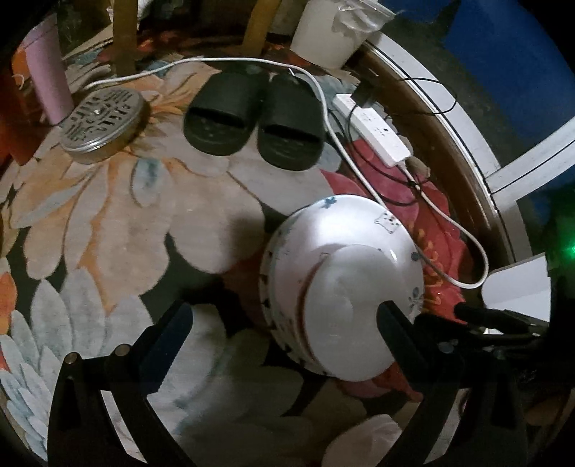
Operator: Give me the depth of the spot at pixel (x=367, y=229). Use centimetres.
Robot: 25.5 centimetres.
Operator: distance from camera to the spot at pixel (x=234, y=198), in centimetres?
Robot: 25.4 centimetres.
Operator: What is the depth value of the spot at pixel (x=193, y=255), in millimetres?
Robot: 218 millimetres.
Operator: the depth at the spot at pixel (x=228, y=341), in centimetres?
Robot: 20.1 centimetres.
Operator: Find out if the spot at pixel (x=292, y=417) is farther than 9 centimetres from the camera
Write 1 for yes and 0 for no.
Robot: 1
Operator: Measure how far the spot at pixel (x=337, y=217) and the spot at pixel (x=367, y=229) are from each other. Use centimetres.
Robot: 4.7 centimetres.
